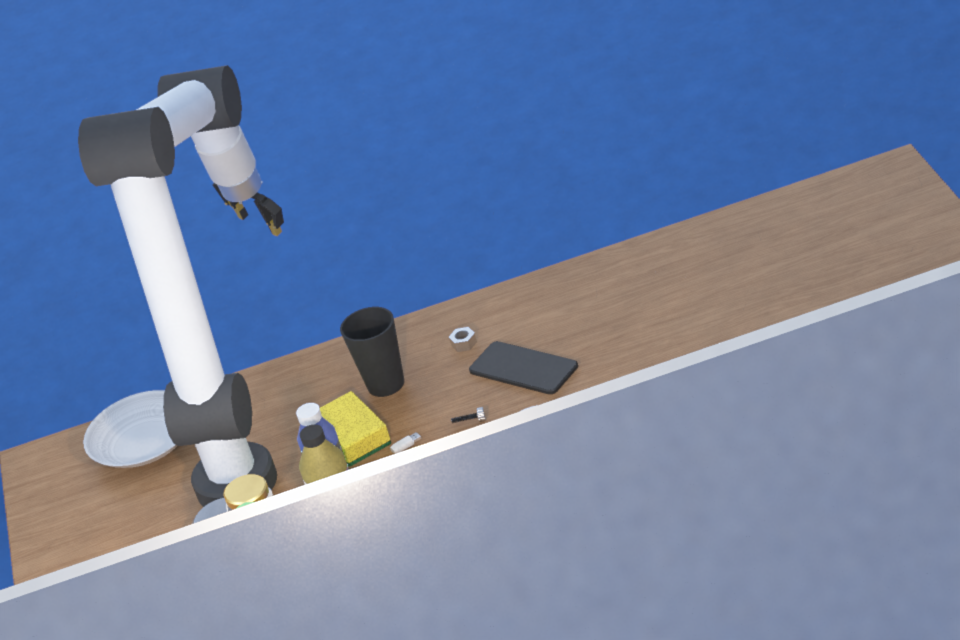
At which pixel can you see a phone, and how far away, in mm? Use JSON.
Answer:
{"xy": [523, 367], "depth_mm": 2913}

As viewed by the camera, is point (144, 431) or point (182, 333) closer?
point (182, 333)

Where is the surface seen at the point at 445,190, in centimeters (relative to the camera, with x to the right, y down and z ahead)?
(-7.6, -28.6, 471.1)

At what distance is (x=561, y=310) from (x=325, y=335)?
1431mm

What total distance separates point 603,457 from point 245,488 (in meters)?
0.546

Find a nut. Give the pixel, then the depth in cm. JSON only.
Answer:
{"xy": [462, 339], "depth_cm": 297.9}

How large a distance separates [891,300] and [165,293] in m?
0.912

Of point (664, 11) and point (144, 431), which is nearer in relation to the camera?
point (144, 431)

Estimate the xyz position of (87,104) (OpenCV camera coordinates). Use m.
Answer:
(-0.995, -0.546, 5.401)

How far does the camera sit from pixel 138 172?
2579 mm

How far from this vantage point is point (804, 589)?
2.505m

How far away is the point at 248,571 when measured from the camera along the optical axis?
2.280 metres

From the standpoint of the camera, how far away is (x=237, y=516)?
2246 millimetres

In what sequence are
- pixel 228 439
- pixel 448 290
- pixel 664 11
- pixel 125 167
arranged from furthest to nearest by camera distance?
pixel 664 11, pixel 448 290, pixel 228 439, pixel 125 167

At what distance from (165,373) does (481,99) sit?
3.554ft

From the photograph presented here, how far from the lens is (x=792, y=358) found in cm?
231.0

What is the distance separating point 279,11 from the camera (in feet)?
18.292

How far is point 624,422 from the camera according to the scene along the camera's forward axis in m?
2.300

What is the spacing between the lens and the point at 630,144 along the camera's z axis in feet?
15.400
